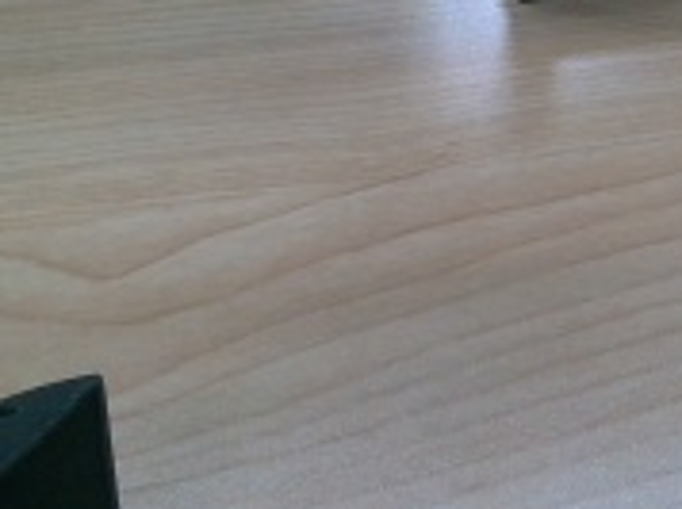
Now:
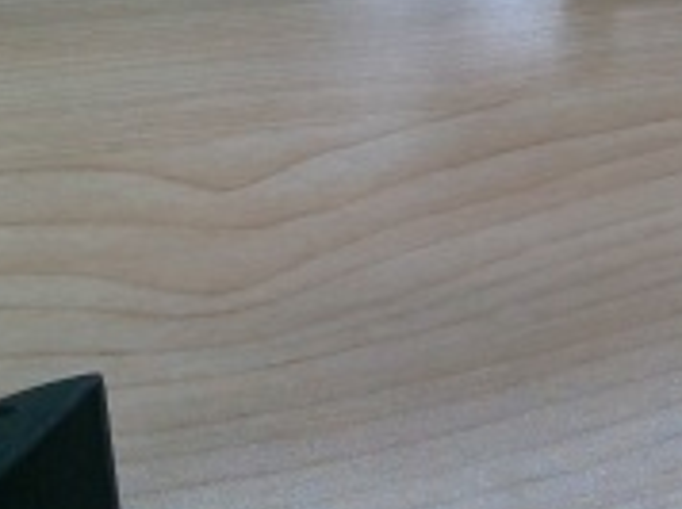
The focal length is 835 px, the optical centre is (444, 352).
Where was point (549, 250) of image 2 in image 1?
[454, 351]
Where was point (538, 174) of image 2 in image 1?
[451, 258]
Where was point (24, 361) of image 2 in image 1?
out of view
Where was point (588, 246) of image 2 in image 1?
[497, 346]
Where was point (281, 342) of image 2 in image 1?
[145, 463]
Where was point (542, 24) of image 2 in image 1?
[473, 79]
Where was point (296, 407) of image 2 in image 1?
out of view
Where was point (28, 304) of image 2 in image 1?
out of view
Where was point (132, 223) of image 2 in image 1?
[1, 319]
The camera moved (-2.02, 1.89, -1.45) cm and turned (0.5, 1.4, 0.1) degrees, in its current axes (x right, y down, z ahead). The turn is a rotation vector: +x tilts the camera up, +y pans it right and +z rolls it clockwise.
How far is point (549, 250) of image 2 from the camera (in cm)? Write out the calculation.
In image 1: (454, 351)
Lens distortion: small
Corrected for the turn = (454, 351) rotated by (-0.5, -1.4, -0.1) degrees = (434, 358)
Shift in x = 434 - 549 = -115 px
Pixels from centre = 434 - 444 = -10 px
Depth = (focal length * move right - pixels from centre * move ahead) / shift = (835 * (-2.02) - (-10) * (-1.45)) / (-115) = (-1686.7 - 14.5) / (-115) = -1701.2 / (-115) = 14.8 cm
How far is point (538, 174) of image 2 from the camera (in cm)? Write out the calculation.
In image 1: (451, 258)
Lens distortion: small
Corrected for the turn = (451, 258) rotated by (-0.5, -1.4, -0.1) degrees = (430, 265)
Shift in x = 430 - 538 = -108 px
Pixels from centre = 430 - 444 = -14 px
Depth = (focal length * move right - pixels from centre * move ahead) / shift = (835 * (-2.02) - (-14) * (-1.45)) / (-108) = (-1686.7 - 20.3) / (-108) = -1707 / (-108) = 15.8 cm
